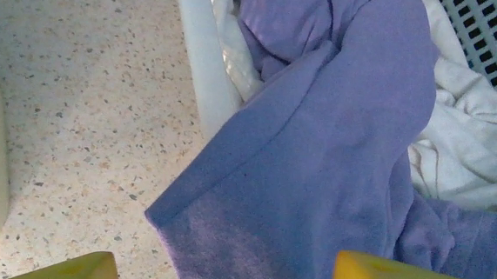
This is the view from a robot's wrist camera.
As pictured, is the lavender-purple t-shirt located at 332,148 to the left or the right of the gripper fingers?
Right

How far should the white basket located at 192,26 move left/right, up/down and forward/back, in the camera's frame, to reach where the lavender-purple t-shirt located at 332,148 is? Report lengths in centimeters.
Right by 6.7 cm; down by 4.9 cm; forward by 3.5 cm

